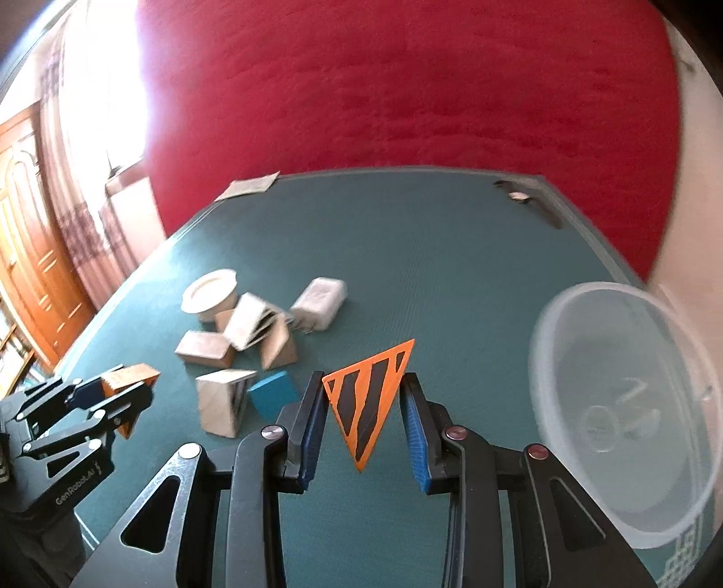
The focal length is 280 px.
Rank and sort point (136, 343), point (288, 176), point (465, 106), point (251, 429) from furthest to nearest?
point (288, 176) → point (465, 106) → point (136, 343) → point (251, 429)

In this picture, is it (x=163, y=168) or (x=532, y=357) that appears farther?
(x=163, y=168)

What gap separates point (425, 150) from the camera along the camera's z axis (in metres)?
0.538

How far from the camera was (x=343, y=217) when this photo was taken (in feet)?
1.277

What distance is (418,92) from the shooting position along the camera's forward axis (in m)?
0.455

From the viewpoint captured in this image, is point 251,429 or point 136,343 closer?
point 251,429

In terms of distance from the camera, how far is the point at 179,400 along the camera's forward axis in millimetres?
187

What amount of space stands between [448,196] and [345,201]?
169 mm

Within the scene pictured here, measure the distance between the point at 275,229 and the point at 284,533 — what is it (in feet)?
1.242

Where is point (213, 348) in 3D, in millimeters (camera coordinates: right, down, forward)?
(-124, 35, 209)

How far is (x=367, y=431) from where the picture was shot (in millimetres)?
94

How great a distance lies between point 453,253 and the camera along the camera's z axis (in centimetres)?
29.3

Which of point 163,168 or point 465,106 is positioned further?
point 163,168

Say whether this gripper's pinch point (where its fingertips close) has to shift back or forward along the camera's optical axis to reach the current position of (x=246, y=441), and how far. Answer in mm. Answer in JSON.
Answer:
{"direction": "back", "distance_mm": 58}

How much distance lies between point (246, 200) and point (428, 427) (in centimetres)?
58.3

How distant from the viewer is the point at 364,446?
0.091 m

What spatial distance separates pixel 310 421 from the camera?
86 millimetres

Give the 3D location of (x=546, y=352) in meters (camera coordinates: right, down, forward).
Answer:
(0.116, 0.028, 0.145)

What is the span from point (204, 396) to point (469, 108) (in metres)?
0.655

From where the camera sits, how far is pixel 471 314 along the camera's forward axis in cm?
22.3

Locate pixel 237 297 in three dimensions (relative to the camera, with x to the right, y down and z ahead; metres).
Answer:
(-0.135, -0.011, 0.280)

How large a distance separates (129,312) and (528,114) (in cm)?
81.5

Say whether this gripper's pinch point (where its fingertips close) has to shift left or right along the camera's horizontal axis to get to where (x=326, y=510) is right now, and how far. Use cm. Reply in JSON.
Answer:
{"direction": "left", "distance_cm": 2.1}

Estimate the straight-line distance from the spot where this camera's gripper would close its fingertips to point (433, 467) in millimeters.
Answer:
66

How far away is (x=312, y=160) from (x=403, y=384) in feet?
2.110

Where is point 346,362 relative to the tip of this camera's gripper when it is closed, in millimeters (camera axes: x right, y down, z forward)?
(-12, 5, 73)

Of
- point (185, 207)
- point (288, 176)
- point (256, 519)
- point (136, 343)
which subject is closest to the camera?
point (256, 519)
